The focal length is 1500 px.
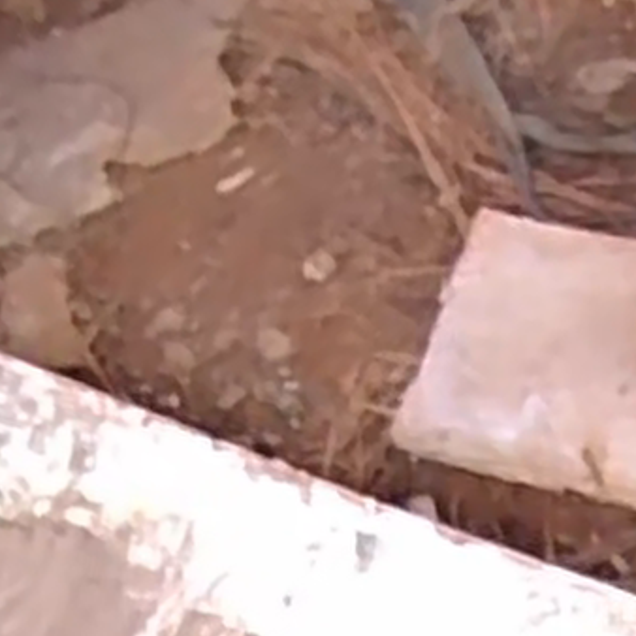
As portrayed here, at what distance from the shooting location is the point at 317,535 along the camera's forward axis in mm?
396

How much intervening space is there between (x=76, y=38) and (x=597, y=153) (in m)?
0.204

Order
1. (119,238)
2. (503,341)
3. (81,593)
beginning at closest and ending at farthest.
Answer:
(81,593), (503,341), (119,238)

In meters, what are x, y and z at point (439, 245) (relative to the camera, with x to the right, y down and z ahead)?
(0.042, -0.025, 0.517)

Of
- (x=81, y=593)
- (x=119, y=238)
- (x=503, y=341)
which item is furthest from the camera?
(x=119, y=238)

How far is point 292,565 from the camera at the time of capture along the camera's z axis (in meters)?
0.393

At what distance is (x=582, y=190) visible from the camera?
0.519 m

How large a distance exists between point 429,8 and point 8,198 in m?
0.170

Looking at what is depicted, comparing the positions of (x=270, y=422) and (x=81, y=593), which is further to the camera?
(x=270, y=422)

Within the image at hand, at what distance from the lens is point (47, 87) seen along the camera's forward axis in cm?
56.2

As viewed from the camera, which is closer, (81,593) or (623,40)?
(81,593)

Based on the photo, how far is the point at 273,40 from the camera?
56.4 cm

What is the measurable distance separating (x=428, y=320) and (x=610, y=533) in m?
0.097

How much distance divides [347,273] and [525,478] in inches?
3.92

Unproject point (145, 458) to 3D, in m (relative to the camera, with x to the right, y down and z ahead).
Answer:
(-0.047, 0.038, 0.413)

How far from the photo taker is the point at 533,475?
45.5 cm

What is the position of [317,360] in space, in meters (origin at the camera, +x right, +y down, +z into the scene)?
(0.000, 0.014, 0.495)

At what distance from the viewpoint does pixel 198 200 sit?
0.533 m

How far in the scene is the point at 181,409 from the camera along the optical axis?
1.616 ft

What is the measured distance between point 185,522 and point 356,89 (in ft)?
0.696

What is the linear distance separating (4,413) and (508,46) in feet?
0.790

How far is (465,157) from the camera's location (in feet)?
1.748

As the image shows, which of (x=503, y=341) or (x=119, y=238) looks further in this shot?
(x=119, y=238)
